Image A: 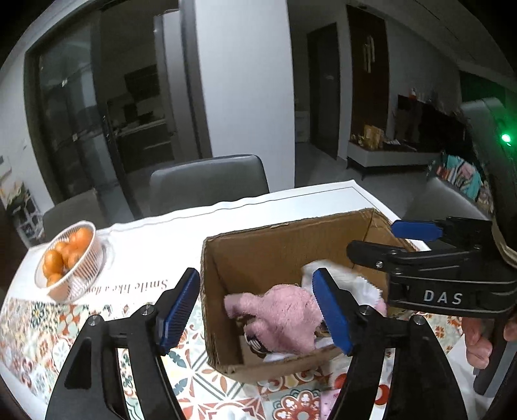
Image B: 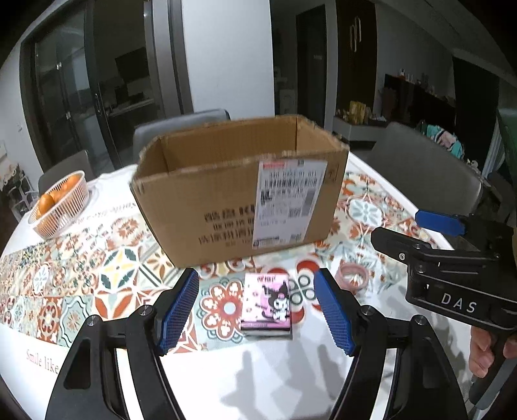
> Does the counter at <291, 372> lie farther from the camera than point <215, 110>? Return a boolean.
False
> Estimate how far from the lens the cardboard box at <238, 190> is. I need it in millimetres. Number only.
191
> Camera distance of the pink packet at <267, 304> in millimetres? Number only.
194
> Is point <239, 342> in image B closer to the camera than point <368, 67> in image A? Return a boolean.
True
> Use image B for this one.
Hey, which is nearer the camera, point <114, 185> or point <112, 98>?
point <114, 185>
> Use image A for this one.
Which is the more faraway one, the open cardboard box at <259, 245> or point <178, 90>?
point <178, 90>
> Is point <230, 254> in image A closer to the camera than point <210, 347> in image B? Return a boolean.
False
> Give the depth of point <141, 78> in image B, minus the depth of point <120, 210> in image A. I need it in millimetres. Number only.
868
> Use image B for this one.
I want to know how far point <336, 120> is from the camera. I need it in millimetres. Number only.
2080
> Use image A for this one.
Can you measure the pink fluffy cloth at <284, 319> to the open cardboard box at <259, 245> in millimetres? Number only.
91
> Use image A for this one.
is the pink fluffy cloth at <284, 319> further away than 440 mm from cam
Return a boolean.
False
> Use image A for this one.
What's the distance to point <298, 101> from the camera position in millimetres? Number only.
3067
